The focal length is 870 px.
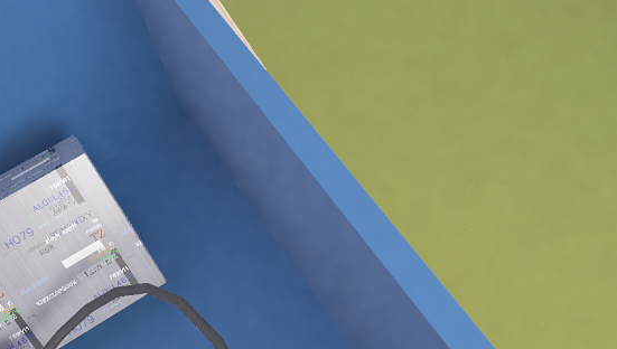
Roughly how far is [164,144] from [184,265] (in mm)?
107

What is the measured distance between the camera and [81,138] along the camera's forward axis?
0.637m

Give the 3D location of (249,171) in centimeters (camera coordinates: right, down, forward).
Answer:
(-3.7, -0.2, 54.3)

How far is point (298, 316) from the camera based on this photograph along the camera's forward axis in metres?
0.579

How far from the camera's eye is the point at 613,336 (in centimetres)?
147.4

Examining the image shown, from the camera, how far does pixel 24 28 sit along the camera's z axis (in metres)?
0.545

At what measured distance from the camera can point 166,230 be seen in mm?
629

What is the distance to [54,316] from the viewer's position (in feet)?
1.788

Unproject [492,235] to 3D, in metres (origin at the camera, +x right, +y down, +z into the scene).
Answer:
(0.344, 0.114, 1.611)

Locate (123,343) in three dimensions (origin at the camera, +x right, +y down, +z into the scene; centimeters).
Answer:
(-12.3, 11.3, 58.6)

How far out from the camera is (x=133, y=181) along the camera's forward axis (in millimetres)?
655

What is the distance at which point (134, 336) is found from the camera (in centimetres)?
58.8

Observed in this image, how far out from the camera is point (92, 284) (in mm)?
549
